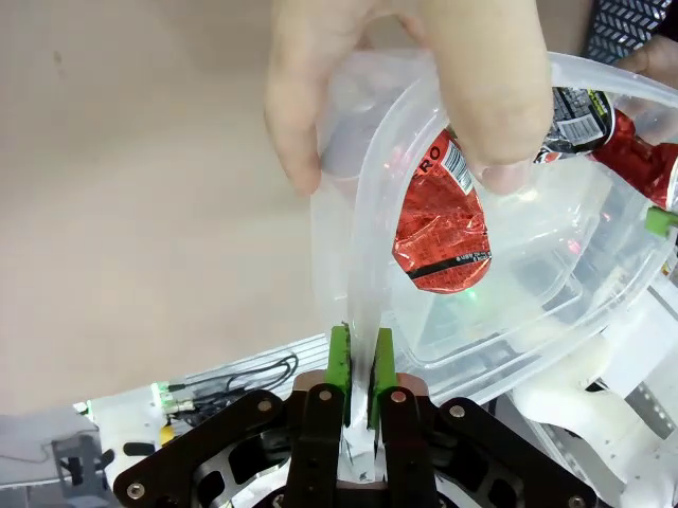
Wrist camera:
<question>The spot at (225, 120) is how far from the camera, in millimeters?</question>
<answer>I'd say 292 mm.</answer>
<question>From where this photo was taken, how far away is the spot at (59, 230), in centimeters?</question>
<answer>28 cm, roughly.</answer>
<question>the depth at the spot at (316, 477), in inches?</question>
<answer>The spot at (316, 477) sits about 3 in away.</answer>
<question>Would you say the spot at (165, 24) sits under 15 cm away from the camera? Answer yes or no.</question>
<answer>no</answer>
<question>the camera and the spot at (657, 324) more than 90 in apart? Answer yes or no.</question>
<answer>no</answer>
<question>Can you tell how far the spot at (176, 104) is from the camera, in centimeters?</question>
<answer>Estimated at 27 cm.</answer>
